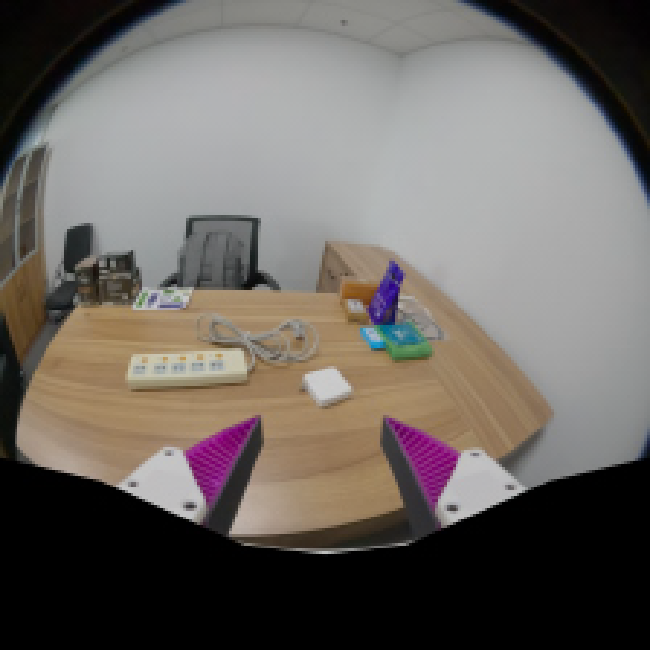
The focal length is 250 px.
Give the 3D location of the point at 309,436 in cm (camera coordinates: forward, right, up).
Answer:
(42.2, -2.9, -20.1)

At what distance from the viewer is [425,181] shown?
1.275 metres

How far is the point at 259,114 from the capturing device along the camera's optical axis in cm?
124.5

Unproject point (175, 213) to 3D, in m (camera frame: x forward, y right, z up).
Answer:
(1.465, -1.080, 0.799)

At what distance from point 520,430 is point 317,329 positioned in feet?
2.170

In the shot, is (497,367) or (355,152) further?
(355,152)

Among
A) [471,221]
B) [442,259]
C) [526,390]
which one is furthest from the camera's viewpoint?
[442,259]

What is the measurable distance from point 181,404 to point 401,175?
1795 millimetres

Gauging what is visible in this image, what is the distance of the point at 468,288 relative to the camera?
1069 mm

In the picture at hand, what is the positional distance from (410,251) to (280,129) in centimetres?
125.0

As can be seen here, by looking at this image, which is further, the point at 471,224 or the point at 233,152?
the point at 233,152

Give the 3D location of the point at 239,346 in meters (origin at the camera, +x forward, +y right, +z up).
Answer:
(0.591, -0.209, -0.055)

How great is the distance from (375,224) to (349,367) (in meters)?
1.597

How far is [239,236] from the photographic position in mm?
1229

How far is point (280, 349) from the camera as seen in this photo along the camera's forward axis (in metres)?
0.607

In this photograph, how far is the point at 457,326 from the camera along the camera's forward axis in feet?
3.003

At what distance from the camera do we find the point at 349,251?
1468mm

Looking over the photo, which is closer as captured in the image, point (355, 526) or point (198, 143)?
point (355, 526)

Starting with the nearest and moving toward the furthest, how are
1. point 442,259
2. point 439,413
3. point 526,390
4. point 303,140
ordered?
1. point 439,413
2. point 526,390
3. point 442,259
4. point 303,140

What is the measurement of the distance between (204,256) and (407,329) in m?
0.952

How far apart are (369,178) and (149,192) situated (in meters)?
1.699

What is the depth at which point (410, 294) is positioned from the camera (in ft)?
3.573

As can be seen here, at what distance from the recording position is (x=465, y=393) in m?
0.592
